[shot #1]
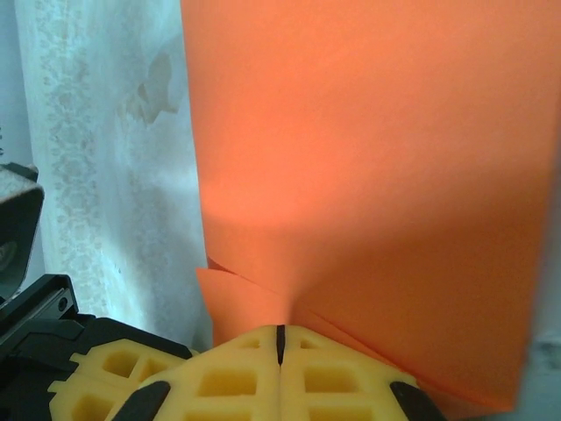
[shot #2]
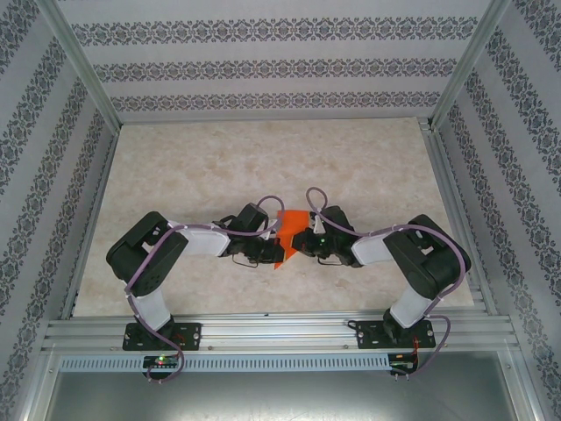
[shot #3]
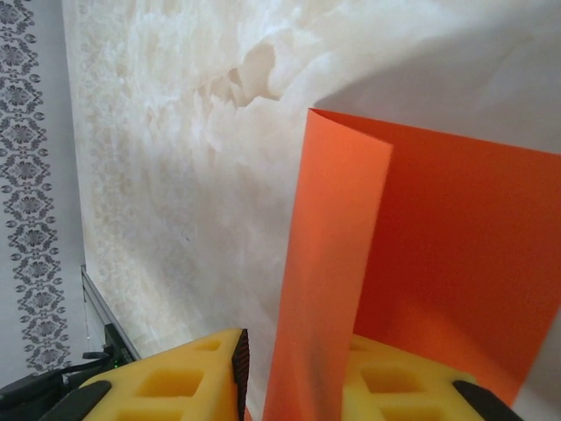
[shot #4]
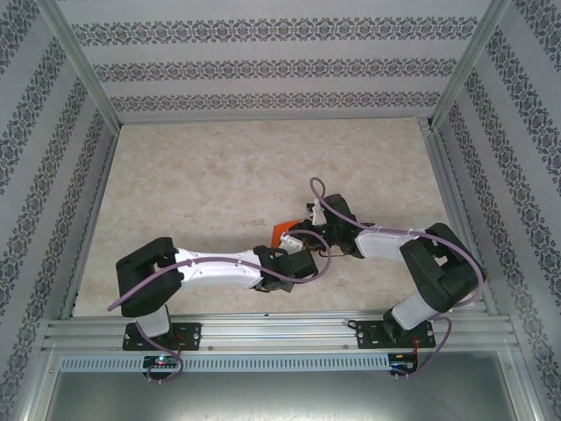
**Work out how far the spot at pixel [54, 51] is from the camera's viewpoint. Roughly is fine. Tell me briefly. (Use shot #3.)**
Maybe 0.56 m.

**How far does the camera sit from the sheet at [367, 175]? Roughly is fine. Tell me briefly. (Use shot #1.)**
0.07 m, roughly.

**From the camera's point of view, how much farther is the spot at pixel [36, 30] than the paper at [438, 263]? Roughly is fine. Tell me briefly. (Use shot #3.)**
Approximately 0.44 m.

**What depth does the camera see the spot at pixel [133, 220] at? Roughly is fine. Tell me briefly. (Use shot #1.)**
I'd estimate 0.19 m.

